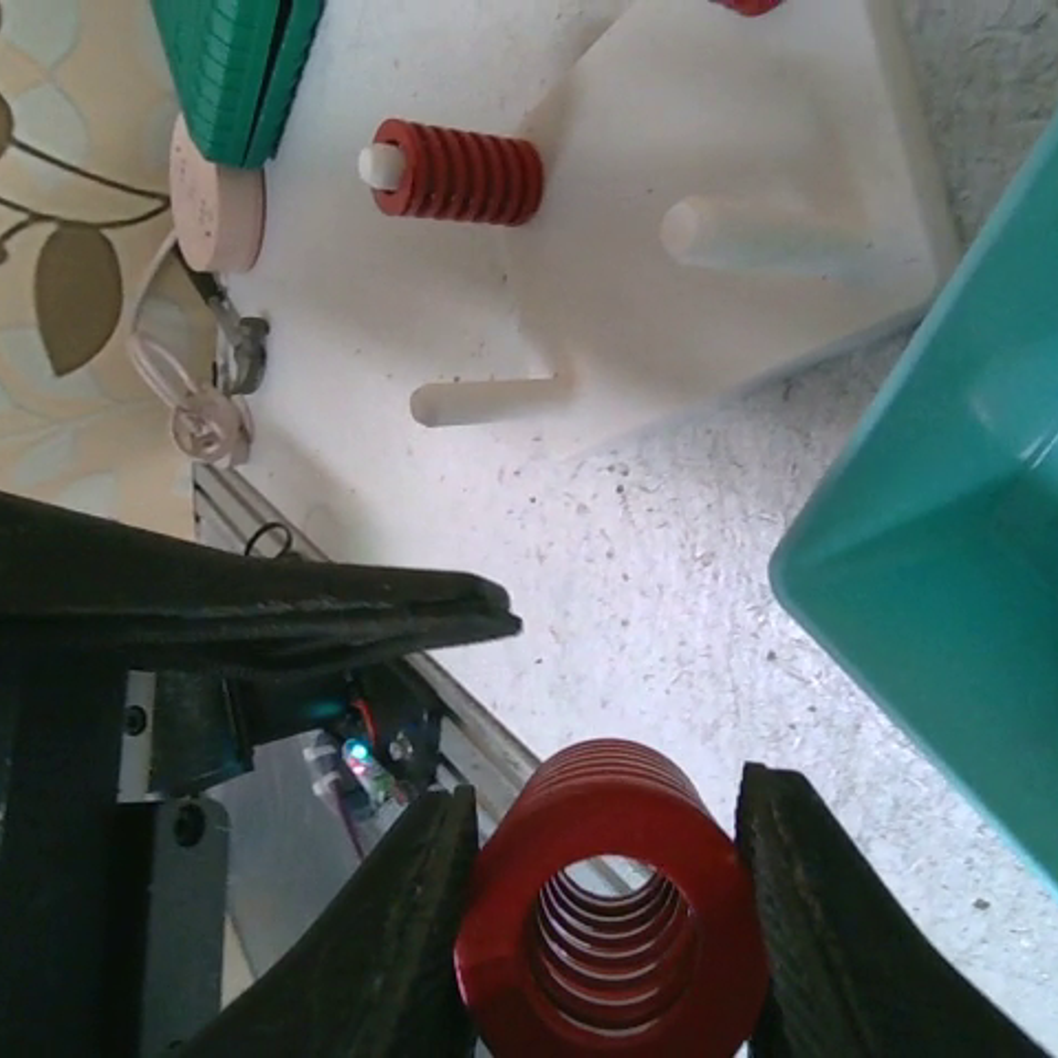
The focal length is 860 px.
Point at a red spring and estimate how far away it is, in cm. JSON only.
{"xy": [571, 970], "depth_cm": 9.1}
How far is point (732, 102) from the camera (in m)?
0.232
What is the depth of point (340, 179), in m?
0.448
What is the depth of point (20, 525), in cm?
11.2
